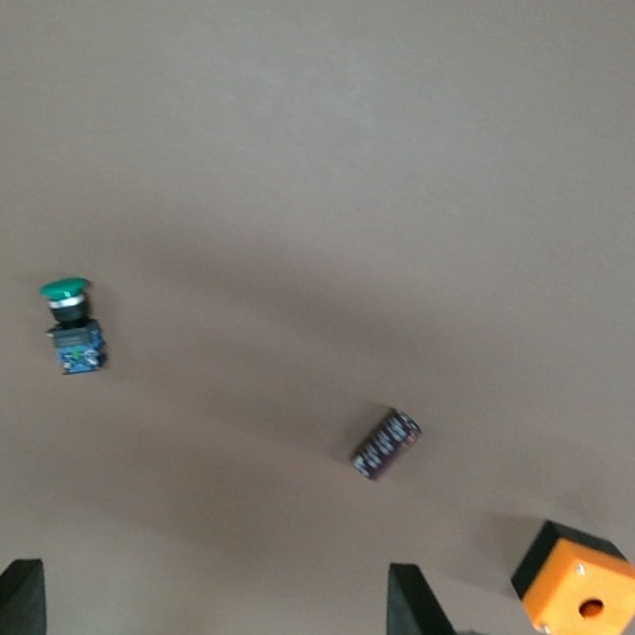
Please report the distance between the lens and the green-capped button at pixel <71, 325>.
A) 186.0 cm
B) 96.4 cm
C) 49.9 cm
C
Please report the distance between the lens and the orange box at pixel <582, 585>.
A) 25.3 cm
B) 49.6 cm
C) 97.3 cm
B
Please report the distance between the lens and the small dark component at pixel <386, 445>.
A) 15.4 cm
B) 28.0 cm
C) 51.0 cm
C
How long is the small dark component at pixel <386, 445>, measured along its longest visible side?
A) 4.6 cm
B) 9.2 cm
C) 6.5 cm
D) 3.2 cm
C
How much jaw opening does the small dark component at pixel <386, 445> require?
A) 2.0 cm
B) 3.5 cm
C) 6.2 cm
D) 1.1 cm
B
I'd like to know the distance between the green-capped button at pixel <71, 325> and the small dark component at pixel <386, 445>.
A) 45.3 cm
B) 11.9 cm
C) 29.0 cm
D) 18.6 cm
C
